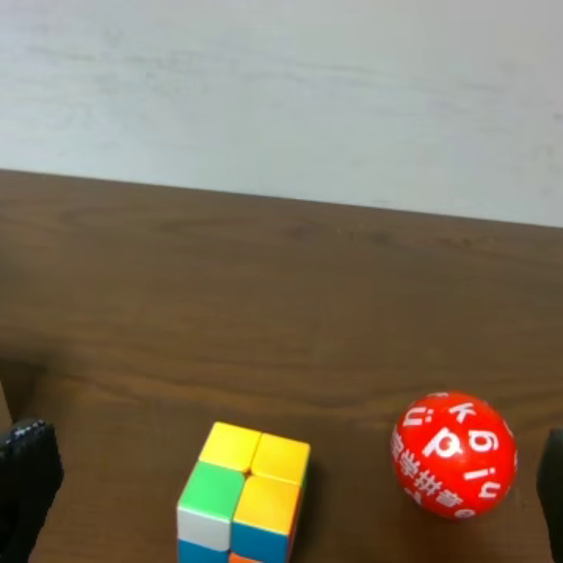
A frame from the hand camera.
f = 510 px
- I need to point straight at the colour cube. How much left/right, how much up/down in inches?
- 0.8 in to the left, 4.1 in down
- Are my finger tips less than 3 in off from the red lettered ball?
- no
- Find the distance between the colour cube and the camera. Report lengths in inches.
- approximately 8.5 in
